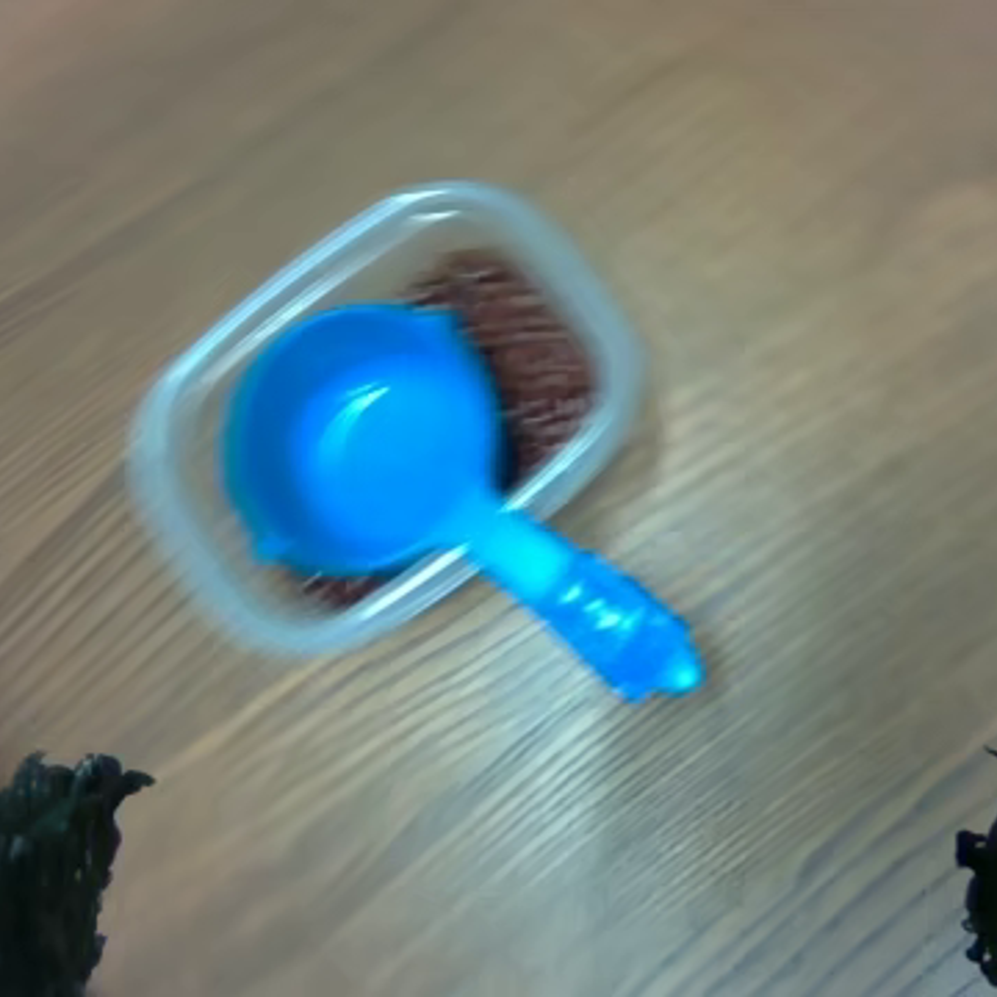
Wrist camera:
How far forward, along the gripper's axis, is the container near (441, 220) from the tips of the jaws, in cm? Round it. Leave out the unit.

25

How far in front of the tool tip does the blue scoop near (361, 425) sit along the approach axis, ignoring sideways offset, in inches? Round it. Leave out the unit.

9

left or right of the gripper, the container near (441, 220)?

left

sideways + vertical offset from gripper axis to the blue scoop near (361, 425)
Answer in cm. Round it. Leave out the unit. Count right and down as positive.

(-7, 4)

